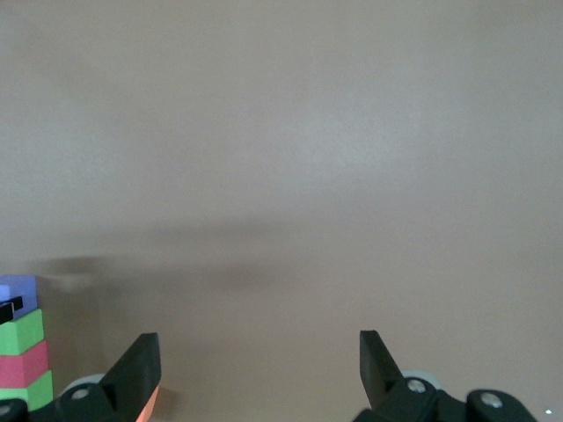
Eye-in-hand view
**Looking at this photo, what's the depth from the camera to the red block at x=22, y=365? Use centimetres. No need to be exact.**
Maybe 58 cm.

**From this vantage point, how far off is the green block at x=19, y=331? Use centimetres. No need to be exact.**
Approximately 58 cm.

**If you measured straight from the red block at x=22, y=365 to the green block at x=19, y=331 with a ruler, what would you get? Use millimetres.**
It comes to 58 mm.

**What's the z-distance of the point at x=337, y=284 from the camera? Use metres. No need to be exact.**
0.62 m or so.

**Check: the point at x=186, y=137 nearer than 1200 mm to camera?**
yes

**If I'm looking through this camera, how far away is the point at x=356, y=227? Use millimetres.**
Somewhere near 607 mm.

